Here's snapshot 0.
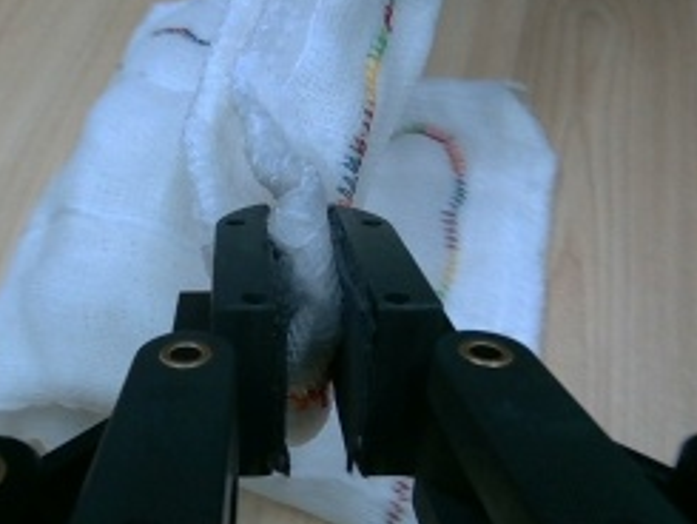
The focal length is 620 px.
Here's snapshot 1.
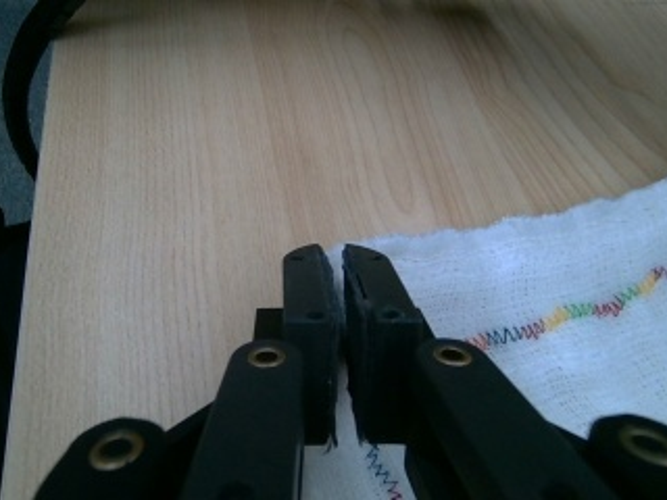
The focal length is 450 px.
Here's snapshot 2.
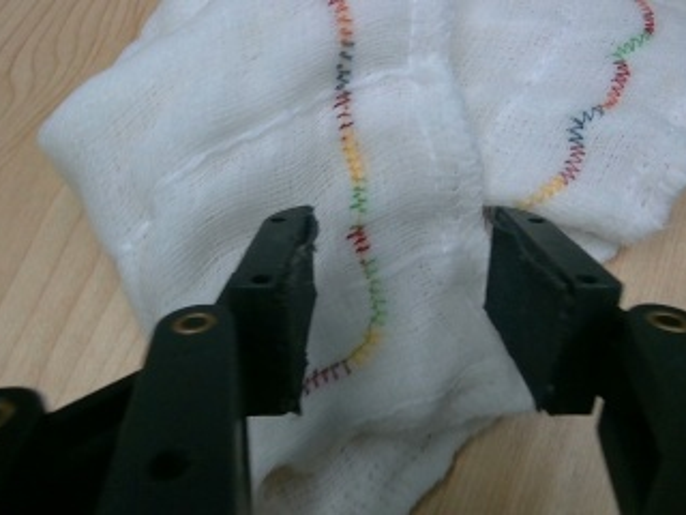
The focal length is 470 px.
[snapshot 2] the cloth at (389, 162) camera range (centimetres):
10.7
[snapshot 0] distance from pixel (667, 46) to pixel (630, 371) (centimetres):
12.9
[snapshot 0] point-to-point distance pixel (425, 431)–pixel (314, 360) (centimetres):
2.1
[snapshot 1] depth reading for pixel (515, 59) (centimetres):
21.8
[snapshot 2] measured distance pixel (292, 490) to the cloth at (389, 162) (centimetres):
7.6
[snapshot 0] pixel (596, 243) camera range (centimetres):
19.3
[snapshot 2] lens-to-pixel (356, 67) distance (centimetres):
11.3
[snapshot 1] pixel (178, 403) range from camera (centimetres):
12.0
